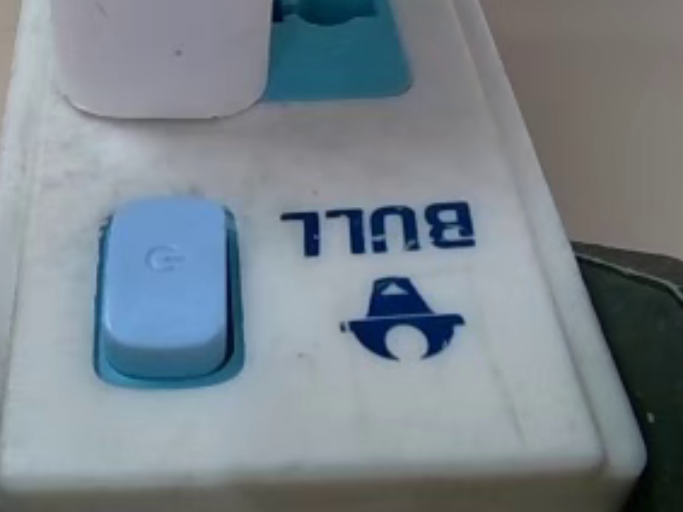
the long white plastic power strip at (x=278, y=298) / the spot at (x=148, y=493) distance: 0.021 meters
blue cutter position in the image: not in this picture
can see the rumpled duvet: no
